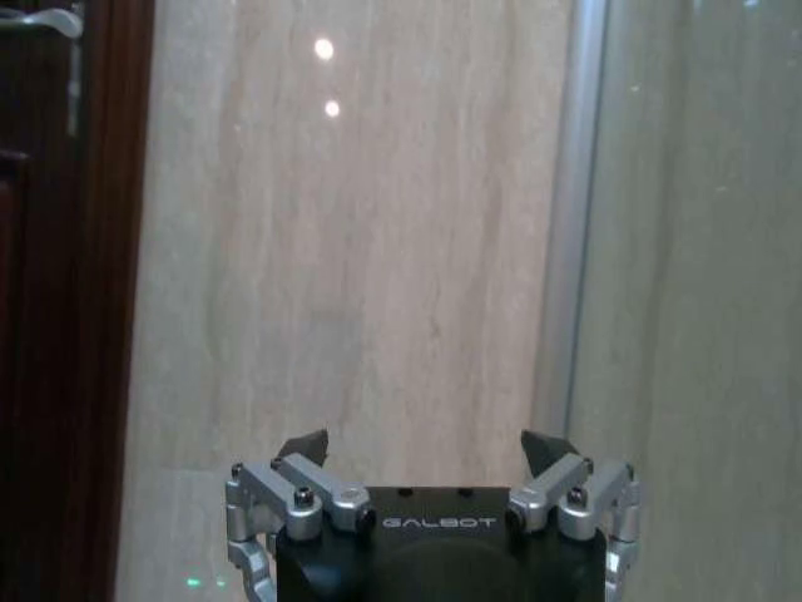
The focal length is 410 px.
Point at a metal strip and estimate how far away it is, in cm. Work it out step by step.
Position in the image: (585, 53)
Opposite edges: (552, 215), (587, 218)
Apparent size = sqrt((587 - 552)**2 + (218 - 215)**2) = 35 px
Physical size ~ 4.3 cm
Depth = focal length * physical size / apparent size = 410 * 4.3 / 35 = 50.4 cm
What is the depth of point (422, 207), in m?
0.523
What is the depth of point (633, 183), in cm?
54.9
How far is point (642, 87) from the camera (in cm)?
54.6
